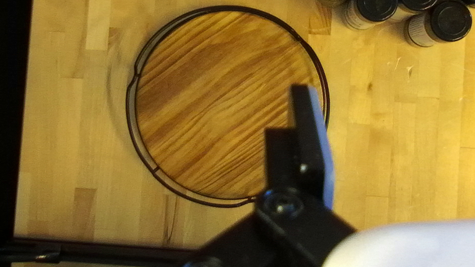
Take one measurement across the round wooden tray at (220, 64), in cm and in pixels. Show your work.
True span ≈ 24.4 cm
Edge pixels: (151, 172), (288, 26)
Span in the image = √((288 - 151)² + (172 - 26)²) = 200 px
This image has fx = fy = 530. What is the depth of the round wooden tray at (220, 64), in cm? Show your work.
Distance from the camera = focal length · true span / span in the image = 530 · 24.4 / 200 = 64.7 cm
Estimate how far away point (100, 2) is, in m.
0.68
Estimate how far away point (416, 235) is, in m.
0.08
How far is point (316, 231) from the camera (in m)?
0.10
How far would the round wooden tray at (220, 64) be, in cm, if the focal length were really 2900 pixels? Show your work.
Distance from the camera = focal length · true span / span in the image = 2900 · 24.4 / 200 = 353.8 cm
